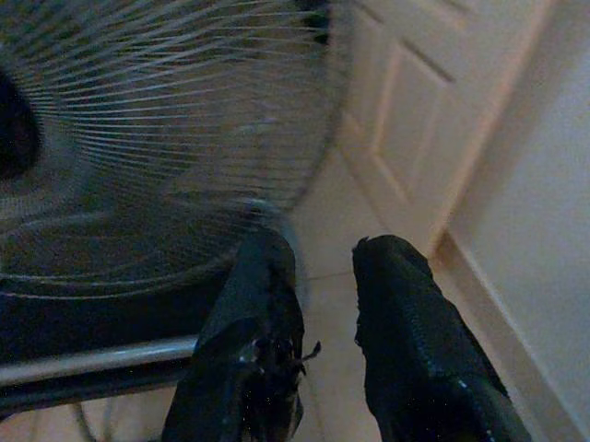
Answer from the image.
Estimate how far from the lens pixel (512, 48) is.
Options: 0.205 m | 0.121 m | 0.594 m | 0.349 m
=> 0.594 m
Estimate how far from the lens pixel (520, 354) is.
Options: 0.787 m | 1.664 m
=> 0.787 m
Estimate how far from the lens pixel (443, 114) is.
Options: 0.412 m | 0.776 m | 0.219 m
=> 0.776 m
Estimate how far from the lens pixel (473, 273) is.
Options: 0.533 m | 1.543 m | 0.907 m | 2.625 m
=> 0.907 m
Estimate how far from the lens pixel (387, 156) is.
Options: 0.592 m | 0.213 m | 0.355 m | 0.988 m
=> 0.988 m
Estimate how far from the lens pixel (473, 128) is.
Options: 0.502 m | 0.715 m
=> 0.715 m
